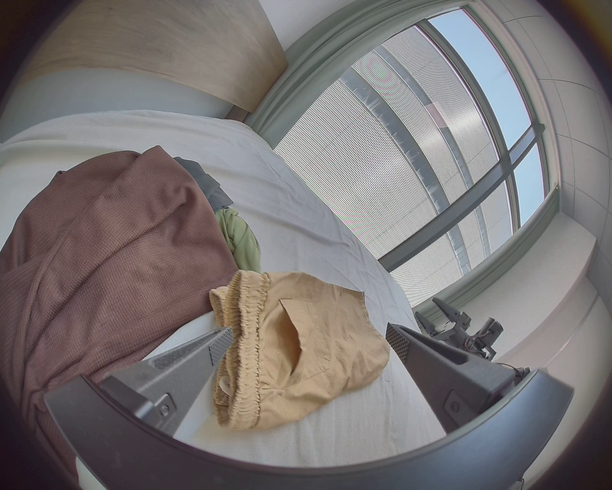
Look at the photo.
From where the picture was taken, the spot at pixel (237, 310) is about 6 inches away.
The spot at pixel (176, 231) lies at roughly 6 inches from the camera.
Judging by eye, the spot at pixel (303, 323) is 8 inches from the camera.
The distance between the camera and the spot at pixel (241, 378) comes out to 4 inches.
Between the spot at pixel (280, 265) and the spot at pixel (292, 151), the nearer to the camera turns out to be the spot at pixel (280, 265).
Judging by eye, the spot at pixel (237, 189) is 15 inches from the camera.
